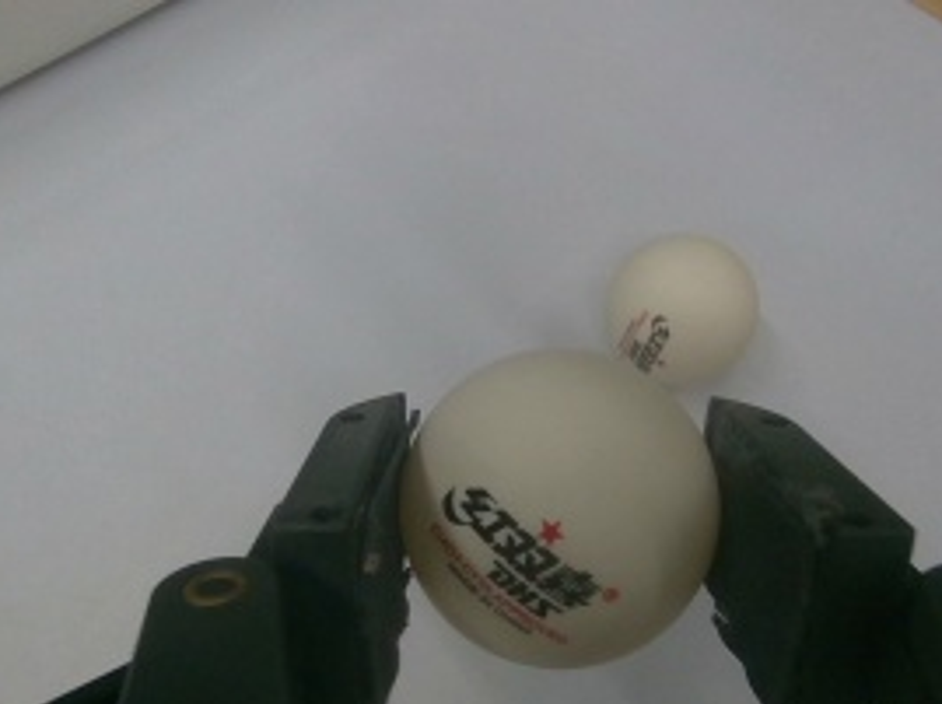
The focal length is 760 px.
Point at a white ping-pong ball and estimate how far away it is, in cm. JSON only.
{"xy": [555, 509], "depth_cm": 7.2}
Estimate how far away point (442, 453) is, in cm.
7.8
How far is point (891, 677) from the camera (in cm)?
6.4
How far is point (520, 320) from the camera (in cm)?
22.7
